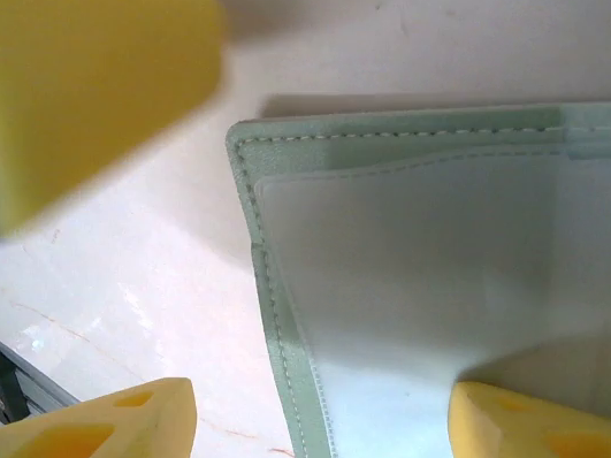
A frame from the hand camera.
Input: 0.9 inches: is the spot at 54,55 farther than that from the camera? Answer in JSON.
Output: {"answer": true}
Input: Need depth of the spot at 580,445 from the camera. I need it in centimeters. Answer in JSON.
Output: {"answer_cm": 6.9}
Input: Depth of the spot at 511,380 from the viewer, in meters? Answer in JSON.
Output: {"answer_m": 0.085}
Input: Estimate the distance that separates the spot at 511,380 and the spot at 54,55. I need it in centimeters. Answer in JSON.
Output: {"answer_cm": 9.0}
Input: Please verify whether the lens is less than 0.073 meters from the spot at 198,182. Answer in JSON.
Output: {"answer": false}
